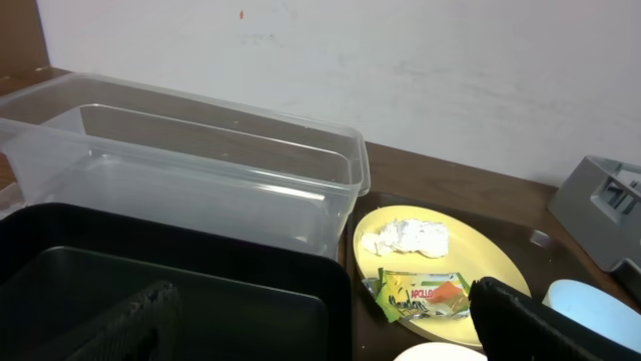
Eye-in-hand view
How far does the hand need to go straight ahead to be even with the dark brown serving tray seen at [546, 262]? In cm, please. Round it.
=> Around 25 cm forward.
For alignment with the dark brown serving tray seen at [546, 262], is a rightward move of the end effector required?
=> Yes
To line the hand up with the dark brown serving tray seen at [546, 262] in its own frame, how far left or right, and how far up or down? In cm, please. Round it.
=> Shift 28 cm right and 20 cm down.
